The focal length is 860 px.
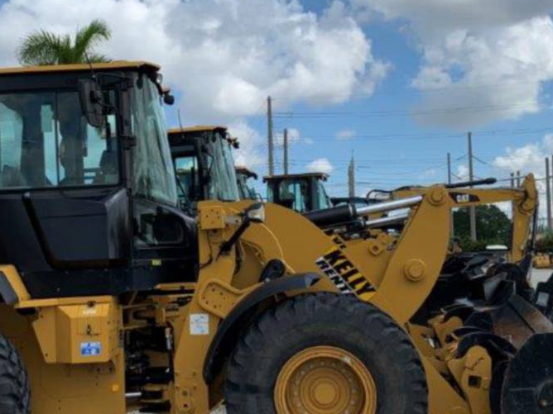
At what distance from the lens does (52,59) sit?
17322 millimetres

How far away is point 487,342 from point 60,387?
2.83 m

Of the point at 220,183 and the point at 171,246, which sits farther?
the point at 220,183

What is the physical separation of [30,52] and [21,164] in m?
12.8

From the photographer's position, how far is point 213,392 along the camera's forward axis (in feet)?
18.8

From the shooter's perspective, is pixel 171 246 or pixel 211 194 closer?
pixel 171 246

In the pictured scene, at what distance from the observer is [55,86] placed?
5699 mm

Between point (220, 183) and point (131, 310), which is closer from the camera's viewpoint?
point (131, 310)

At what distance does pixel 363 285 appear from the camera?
5936mm

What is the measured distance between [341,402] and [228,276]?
1089mm

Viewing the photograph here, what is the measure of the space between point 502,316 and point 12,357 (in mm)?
3484

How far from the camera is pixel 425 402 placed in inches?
208

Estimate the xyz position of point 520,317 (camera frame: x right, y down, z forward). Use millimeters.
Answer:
(1765, 809, 6360)

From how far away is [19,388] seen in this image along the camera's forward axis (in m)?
5.26

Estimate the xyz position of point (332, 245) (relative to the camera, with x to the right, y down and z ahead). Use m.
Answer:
(0.38, 0.27, 5.92)

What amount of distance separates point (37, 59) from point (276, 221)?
13.1 m

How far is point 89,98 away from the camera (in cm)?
526

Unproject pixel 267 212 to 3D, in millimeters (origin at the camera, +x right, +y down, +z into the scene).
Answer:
(-63, 41, 5876)

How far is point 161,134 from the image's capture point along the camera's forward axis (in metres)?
6.29

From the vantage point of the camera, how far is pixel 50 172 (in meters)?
5.65

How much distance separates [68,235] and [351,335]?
1.92 meters
